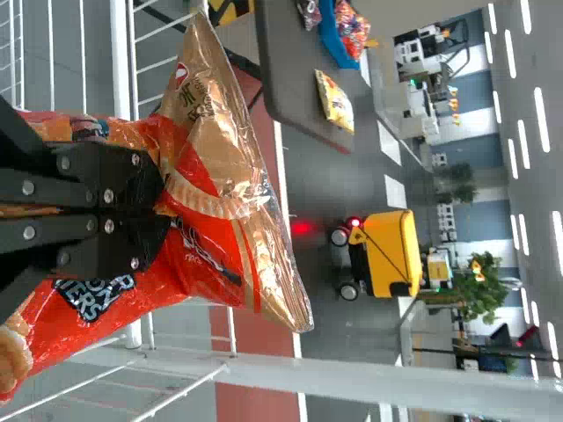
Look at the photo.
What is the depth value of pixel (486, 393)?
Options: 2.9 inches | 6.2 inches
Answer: 6.2 inches
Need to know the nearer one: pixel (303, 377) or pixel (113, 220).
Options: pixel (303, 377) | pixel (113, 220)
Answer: pixel (113, 220)
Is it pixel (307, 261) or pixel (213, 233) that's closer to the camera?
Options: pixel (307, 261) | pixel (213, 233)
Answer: pixel (213, 233)
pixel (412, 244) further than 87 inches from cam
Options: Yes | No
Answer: Yes
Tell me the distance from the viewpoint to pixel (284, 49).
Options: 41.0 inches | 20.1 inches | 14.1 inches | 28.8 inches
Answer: 41.0 inches
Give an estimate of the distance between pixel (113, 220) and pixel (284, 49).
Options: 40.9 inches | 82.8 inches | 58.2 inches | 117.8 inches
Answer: 40.9 inches
